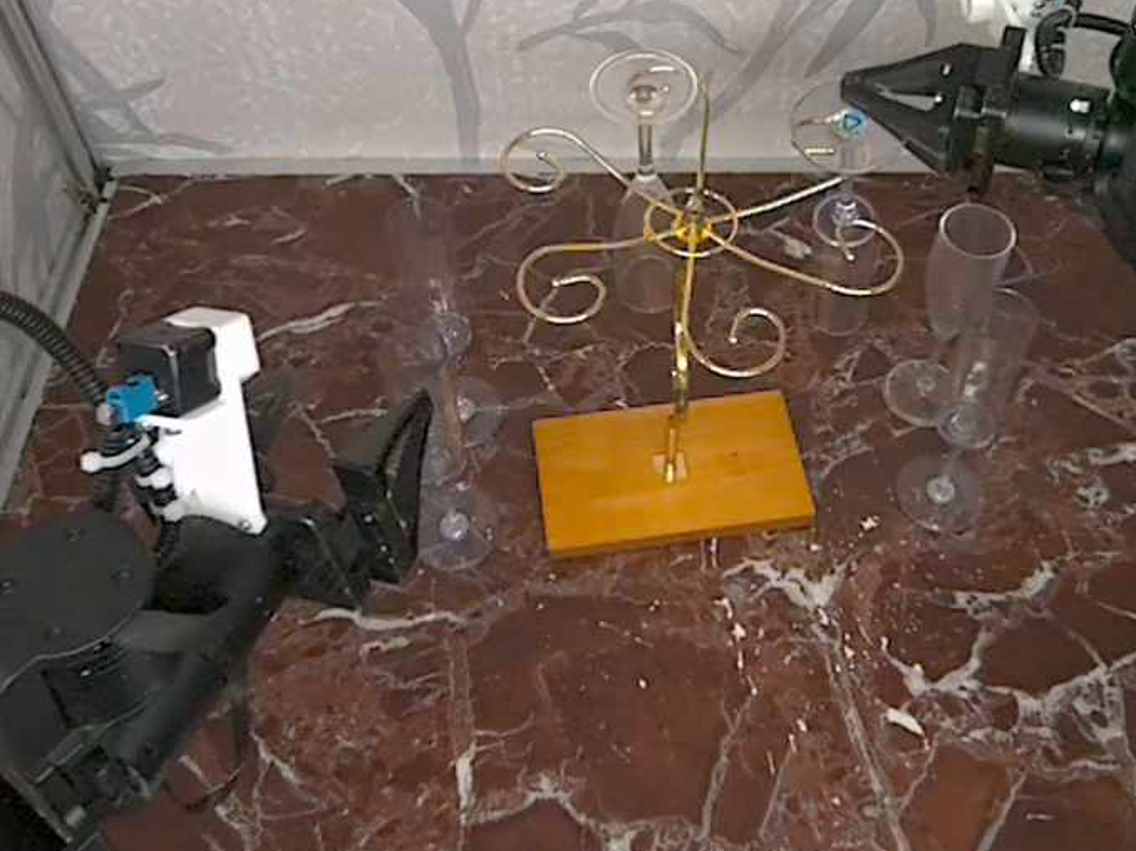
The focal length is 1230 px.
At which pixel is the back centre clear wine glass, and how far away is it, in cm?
(642, 89), 81.2 cm
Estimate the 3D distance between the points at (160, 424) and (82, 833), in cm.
14.8
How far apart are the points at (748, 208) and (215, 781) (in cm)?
54.2
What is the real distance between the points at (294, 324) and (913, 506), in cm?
56.5
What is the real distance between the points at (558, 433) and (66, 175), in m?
0.593
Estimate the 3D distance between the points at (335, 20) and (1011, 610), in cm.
77.9
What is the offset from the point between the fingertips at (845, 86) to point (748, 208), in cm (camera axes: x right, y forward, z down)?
-6.1, 0.1, 7.7
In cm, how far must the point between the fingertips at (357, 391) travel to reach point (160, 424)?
13.5
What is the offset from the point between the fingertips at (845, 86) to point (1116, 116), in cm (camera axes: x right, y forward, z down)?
14.3, -6.8, 2.8
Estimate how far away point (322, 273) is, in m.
1.159
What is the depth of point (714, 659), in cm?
91.6
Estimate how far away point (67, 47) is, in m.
1.158
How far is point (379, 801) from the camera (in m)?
0.852
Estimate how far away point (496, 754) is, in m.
0.872
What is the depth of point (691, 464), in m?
0.998
